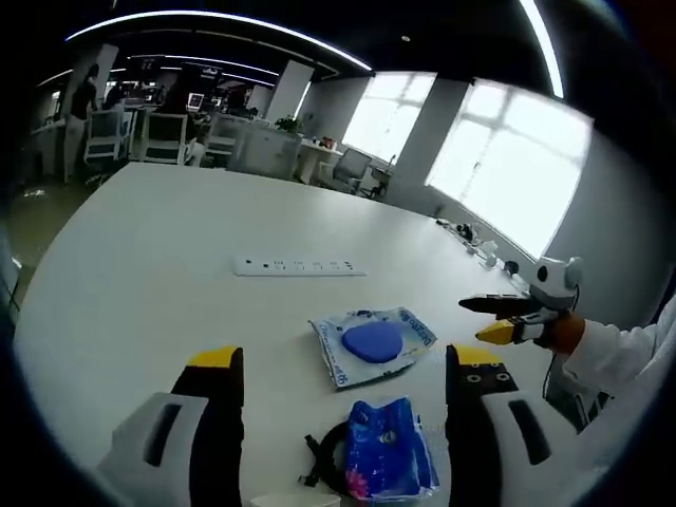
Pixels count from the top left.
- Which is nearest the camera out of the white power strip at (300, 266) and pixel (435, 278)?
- the white power strip at (300, 266)
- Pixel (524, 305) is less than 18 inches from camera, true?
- yes
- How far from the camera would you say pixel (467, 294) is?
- about 65.5 centimetres
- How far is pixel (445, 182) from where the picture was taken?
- about 250.5 centimetres
